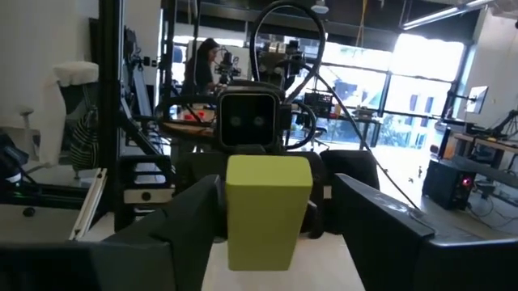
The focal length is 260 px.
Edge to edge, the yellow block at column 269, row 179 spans 2.9 centimeters.
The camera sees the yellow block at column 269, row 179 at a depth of 9.2 centimeters.
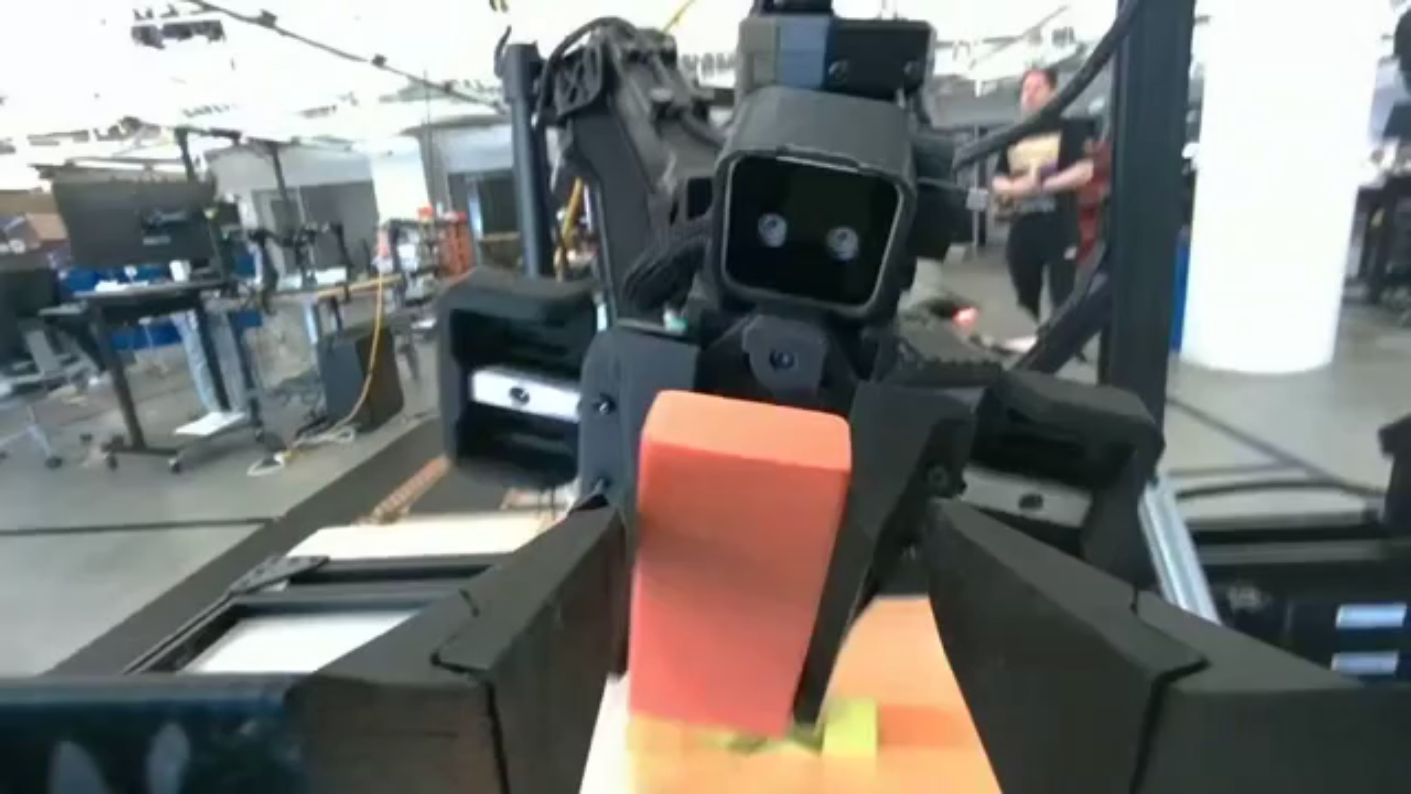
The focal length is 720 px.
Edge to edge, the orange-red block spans 2.9 centimeters.
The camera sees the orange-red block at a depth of 10.2 centimeters.
